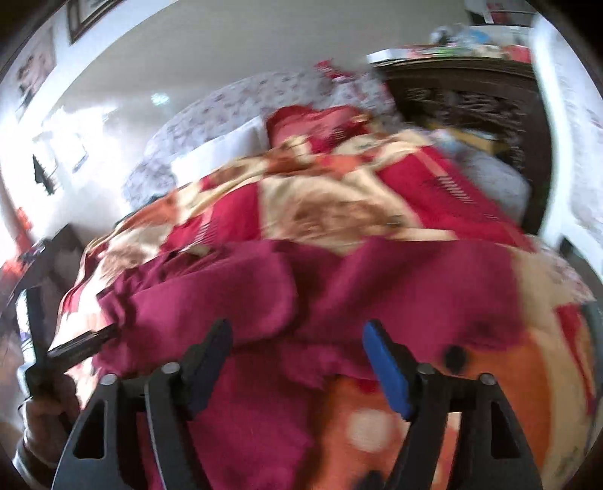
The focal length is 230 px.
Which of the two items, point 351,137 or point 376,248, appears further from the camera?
point 351,137

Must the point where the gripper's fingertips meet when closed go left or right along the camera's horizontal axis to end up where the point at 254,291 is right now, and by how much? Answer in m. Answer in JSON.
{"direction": "left", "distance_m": 0.046}

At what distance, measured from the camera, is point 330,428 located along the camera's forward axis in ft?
0.474

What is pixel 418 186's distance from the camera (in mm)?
365

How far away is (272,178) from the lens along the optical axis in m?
0.450

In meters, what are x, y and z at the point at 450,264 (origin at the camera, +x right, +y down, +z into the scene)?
(0.149, 0.004, 0.190)

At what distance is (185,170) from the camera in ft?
2.617

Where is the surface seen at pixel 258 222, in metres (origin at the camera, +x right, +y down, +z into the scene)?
(-0.065, -0.063, 0.383)

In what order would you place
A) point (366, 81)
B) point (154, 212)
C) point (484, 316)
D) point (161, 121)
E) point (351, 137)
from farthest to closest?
point (161, 121) → point (366, 81) → point (351, 137) → point (154, 212) → point (484, 316)

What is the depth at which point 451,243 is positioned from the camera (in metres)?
0.202

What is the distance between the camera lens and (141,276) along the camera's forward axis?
0.324 meters

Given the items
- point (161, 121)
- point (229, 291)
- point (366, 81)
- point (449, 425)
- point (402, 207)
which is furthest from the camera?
point (161, 121)

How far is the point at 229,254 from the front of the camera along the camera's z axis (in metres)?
0.304

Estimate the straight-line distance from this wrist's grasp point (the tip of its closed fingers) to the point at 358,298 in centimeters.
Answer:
9.0

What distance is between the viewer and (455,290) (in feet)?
0.570

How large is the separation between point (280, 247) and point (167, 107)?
1240 millimetres

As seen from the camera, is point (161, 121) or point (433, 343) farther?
point (161, 121)

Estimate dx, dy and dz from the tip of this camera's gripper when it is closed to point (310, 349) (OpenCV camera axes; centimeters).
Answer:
(1.1, 4.4, 6.8)

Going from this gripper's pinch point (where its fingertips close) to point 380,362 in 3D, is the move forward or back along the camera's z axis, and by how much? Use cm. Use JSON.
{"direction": "back", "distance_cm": 4.3}

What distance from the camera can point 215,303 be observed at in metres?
0.231

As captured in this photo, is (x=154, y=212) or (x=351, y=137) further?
(x=351, y=137)

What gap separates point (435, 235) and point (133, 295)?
44.6 cm

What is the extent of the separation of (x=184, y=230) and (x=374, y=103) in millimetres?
863

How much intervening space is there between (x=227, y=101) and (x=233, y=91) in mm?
51

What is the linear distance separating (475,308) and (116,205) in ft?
5.900

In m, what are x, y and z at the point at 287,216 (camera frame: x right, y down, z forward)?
(-0.016, -0.073, 0.382)

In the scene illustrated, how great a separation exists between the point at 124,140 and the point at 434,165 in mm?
1522
